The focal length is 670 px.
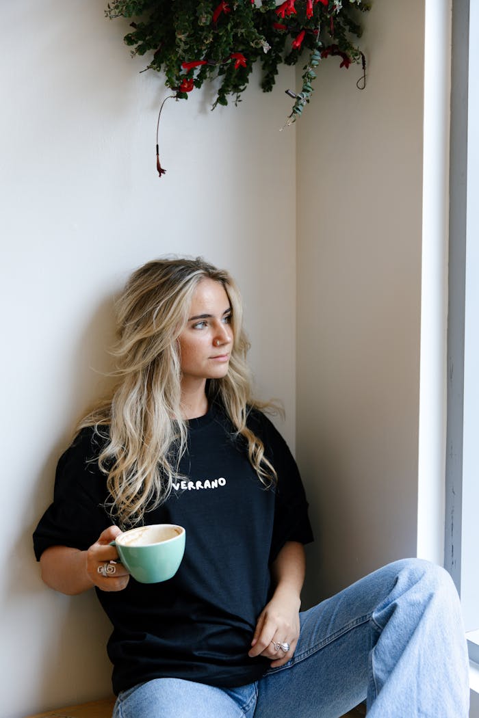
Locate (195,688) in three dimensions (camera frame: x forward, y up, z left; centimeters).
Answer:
(126, -62, 8)

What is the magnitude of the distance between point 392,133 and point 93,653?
1361 mm

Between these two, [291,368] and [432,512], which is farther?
[291,368]

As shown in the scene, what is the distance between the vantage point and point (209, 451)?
149cm

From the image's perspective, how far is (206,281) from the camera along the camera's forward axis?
150 centimetres

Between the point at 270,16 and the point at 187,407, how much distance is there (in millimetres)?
926

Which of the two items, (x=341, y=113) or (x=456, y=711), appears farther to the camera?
(x=341, y=113)

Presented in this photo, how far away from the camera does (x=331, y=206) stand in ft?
5.43

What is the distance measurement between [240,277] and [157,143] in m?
0.39

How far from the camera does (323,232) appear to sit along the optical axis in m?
1.69

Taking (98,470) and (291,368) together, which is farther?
(291,368)

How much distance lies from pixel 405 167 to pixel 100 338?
0.78m

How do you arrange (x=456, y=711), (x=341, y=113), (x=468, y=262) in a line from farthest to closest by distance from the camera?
(x=341, y=113), (x=468, y=262), (x=456, y=711)

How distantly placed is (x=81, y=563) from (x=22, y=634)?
325 mm

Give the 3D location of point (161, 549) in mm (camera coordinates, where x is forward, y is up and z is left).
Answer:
(1074, -305, 125)

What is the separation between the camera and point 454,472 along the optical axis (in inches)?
55.3

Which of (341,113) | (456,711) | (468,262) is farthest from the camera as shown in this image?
(341,113)

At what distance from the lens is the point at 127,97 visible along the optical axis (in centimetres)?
155

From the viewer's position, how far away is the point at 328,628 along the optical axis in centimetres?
138

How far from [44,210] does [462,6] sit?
960mm

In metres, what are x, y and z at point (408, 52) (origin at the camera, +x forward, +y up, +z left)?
(1.37, 0.63, -0.35)

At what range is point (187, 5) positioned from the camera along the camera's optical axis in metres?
1.39

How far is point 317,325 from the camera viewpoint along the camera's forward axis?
173 centimetres
